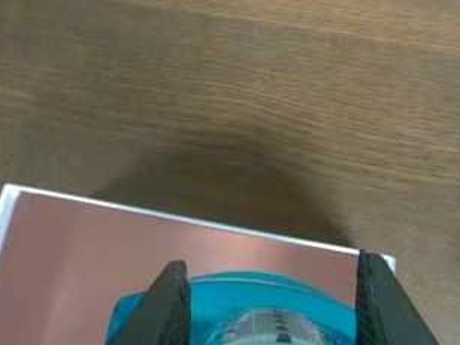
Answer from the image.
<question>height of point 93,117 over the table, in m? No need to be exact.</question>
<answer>0.00 meters.</answer>
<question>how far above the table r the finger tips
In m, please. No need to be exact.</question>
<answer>0.23 meters.</answer>
